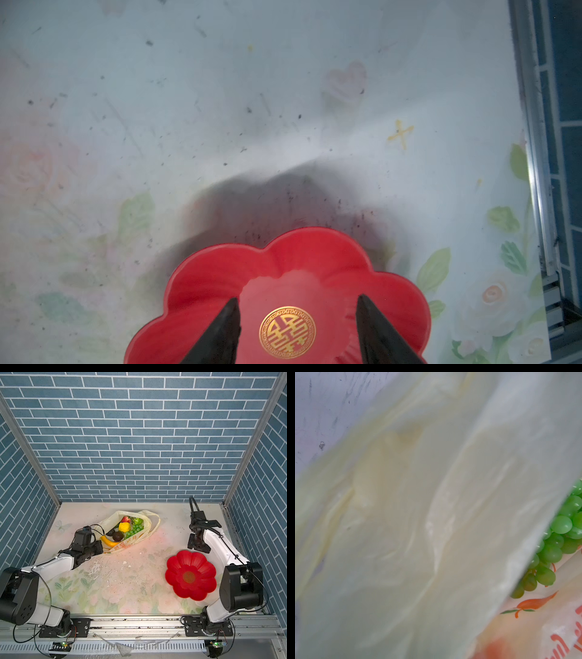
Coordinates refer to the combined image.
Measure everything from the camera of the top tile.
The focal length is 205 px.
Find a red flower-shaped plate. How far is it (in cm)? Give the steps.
Pixel: (220, 268)
Edges: (164, 295), (423, 295)
Apparent span = 423 - 164 = 259 px
Real span ~ 19.8 cm
Distance = focal length * real span / apparent span = 205 * 19.8 / 259 = 15.7 cm
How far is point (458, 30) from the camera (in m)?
0.181
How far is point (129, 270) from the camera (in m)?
0.197
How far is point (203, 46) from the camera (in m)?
0.169
